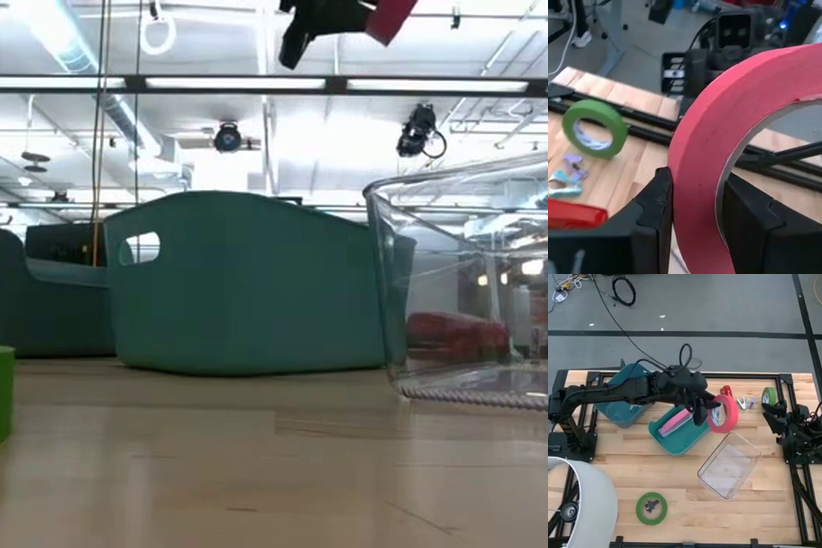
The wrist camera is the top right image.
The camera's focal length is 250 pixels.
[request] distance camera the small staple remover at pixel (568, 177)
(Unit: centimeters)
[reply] 42.6 cm or so.
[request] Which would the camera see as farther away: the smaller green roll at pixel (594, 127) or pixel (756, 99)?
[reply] The farther one is the smaller green roll at pixel (594, 127).
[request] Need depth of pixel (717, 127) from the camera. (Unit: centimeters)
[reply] That's 8.7 cm.
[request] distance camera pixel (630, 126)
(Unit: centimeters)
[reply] I'd say 56.2 cm.
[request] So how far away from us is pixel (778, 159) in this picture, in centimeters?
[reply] Depth: 54.7 cm.
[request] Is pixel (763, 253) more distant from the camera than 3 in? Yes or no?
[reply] No.
